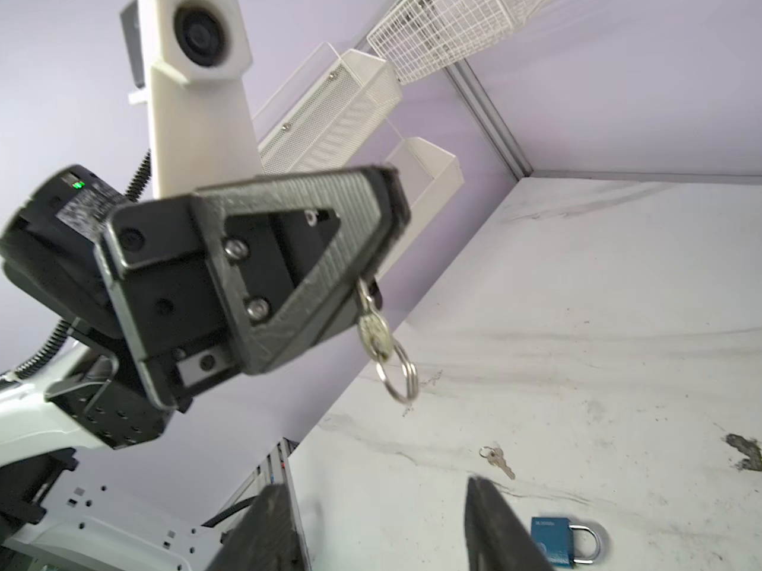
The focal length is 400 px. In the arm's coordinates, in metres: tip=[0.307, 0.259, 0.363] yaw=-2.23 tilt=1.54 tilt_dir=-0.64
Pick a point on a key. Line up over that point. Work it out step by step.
Key: pixel (372, 327)
Where the gripper would land: below the picture
Error right in the picture ≈ 0.012 m
Error up in the picture ≈ 0.040 m
Picture right, in the arm's axes = (cos(yaw), sin(yaw)) = (cos(-2.23), sin(-2.23)) = (-0.612, -0.790)
Picture up, in the arm's axes = (-sin(yaw), cos(yaw)) = (0.790, -0.612)
Move = error right × picture right + error up × picture up = 0.012 × (-0.612, -0.790) + 0.040 × (0.790, -0.612) = (0.024, -0.034) m
Target = tip + move = (0.307, 0.259) + (0.024, -0.034) = (0.331, 0.225) m
Length of the move = √(0.024² + (-0.034)²) = 0.042 m
Lined up already (within 0.02 m)? 0.042 ≥ 0.02, so no
